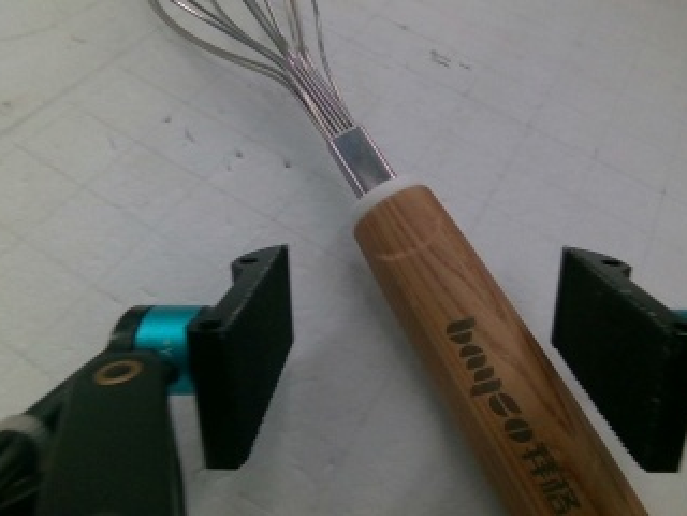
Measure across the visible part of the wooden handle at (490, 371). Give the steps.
Actual size ≈ 2.3 cm
Endpoints: (446, 399), (536, 342)
Size in the image = √((536 - 446)² + (399 - 342)²) = 107 px
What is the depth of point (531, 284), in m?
0.129
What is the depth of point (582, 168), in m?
0.154
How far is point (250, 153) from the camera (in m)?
0.139
